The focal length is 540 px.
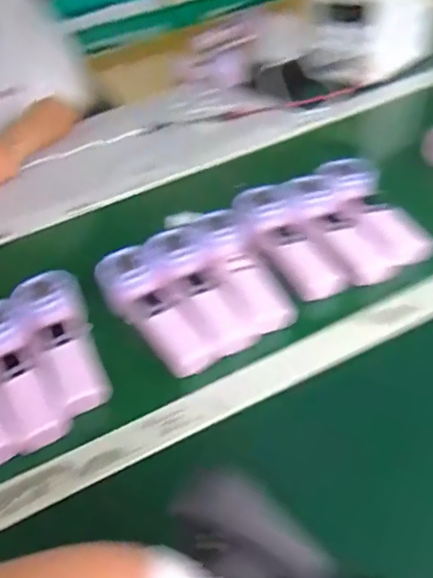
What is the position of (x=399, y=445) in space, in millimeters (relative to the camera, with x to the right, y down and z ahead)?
(155, 133, 451)

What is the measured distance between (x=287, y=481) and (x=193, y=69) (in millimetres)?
862

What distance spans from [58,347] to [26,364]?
3.4 centimetres

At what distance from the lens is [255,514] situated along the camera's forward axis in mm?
253

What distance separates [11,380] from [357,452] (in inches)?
12.46

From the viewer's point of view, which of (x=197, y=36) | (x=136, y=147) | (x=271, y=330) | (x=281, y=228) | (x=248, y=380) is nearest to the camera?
(x=248, y=380)

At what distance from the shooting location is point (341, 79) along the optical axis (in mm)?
1028

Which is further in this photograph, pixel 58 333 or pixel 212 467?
pixel 58 333

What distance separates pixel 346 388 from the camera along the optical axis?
46.7 centimetres

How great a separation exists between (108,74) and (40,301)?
73.3 cm

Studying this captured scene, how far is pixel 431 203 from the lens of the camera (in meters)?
0.788

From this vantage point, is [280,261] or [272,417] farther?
[280,261]

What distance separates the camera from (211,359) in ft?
1.698

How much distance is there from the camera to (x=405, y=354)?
0.473 metres

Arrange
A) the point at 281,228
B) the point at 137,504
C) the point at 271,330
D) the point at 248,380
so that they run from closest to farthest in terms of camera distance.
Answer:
1. the point at 137,504
2. the point at 248,380
3. the point at 271,330
4. the point at 281,228

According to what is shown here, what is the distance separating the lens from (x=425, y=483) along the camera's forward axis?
438mm

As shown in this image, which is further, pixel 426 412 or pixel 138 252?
pixel 138 252

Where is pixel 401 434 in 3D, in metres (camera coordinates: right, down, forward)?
(0.157, 0.124, 0.453)

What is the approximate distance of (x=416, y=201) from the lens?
0.822 metres

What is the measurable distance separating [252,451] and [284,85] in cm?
72.3

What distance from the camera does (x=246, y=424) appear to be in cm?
45.6

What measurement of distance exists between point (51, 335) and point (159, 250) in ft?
0.482

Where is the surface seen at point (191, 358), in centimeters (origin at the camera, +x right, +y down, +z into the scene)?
(-2.5, 6.7, 51.0)
